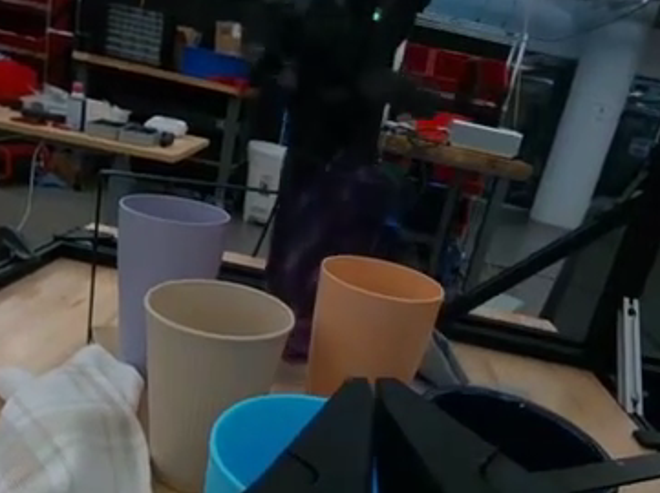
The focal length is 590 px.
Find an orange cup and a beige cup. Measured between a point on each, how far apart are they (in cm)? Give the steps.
Orange cup: at (379, 300), depth ≈ 33.3 cm
Beige cup: at (191, 340), depth ≈ 29.9 cm
Offset across the image ≈ 10.0 cm
Depth offset = 33.3 - 29.9 = 3.4 cm
Straight-line distance = sqrt(offset across the image^2 + depth offset^2) = sqrt(10.0^2 + 3.4^2) = 10.6 cm
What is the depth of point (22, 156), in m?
3.85
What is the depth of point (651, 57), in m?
4.76
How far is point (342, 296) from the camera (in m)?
0.34
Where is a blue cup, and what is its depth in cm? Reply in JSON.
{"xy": [260, 422], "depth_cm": 27.8}
